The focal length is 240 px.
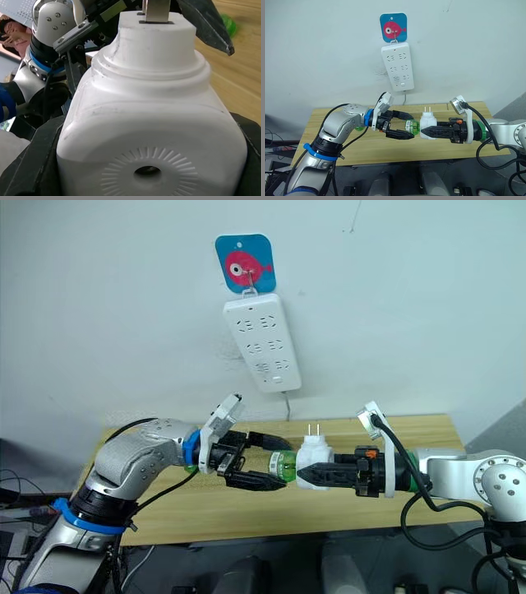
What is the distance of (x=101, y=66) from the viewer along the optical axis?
7.1 centimetres

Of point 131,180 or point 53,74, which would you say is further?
point 53,74

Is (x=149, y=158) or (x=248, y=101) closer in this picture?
(x=149, y=158)

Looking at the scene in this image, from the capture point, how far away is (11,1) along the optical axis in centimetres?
114.9

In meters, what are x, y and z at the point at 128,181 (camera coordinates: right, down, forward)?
(-0.001, 0.026, 0.073)

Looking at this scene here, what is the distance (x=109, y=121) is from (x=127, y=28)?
2.6 centimetres

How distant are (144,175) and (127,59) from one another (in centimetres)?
3.7

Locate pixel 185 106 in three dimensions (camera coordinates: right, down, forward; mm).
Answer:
(15, 2, 64)

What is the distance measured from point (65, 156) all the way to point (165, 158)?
0.094 feet

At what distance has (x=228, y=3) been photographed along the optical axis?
17.16 inches

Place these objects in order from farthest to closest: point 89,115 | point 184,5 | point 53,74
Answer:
point 53,74 → point 184,5 → point 89,115

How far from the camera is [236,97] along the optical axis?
358 millimetres

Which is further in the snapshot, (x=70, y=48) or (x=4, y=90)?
(x=4, y=90)

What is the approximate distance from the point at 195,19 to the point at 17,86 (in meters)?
0.26

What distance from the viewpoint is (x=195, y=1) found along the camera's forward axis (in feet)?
0.45

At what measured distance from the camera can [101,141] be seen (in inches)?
2.46

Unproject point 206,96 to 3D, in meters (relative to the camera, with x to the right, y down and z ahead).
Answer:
(0.022, -0.001, 0.069)

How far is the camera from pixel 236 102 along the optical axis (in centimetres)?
35.4

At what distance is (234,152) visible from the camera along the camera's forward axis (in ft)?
0.22

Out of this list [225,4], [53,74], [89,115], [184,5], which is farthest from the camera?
[225,4]

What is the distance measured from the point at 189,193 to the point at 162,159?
16 millimetres

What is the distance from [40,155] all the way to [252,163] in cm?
6.1

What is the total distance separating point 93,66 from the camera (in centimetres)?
7.8
